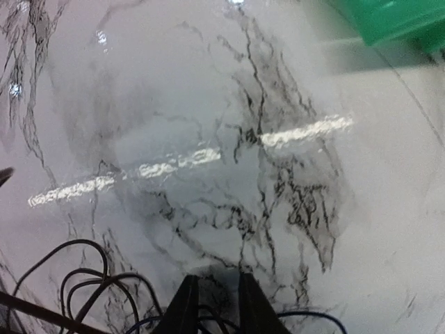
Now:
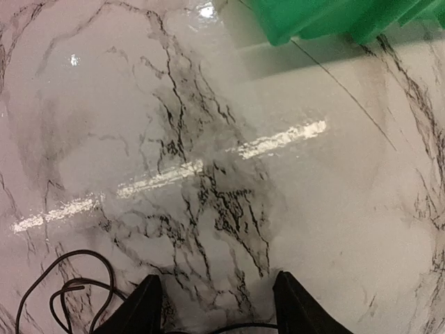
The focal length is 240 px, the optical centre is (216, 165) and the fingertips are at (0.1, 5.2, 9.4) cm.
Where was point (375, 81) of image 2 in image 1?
[437, 90]
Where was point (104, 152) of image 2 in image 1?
[173, 134]
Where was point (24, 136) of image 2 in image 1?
[72, 110]
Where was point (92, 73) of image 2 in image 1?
[160, 48]
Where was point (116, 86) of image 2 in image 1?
[189, 64]
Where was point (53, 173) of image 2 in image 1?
[107, 153]
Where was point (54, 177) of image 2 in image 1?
[108, 158]
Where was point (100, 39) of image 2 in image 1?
[168, 12]
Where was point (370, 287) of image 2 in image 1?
[413, 289]
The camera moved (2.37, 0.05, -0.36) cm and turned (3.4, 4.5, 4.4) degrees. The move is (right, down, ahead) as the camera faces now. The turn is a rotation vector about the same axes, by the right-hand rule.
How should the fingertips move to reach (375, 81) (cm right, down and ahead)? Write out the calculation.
In image 1: (437, 90)
Lens distortion: too large to triangulate
Estimated depth ≈ 9.6 cm
Right of the camera ≈ 7.9 cm
Down from the camera ≈ -4.2 cm
Offset = (right, down, depth) − fingertips = (7.9, -4.2, 9.6) − (0.1, 5.2, 9.4) = (7.8, -9.4, 0.2) cm
Is that point where the fingertips would close? no
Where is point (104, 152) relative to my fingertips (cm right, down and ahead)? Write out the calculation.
In image 1: (173, 134)
Lens distortion: too large to triangulate
Estimated depth ≈ 9.9 cm
Right of the camera ≈ -5.0 cm
Down from the camera ≈ -0.5 cm
Offset = (right, down, depth) − fingertips = (-5.0, -0.5, 9.9) − (0.1, 5.2, 9.4) = (-5.1, -5.7, 0.5) cm
Is that point where the fingertips would close? no
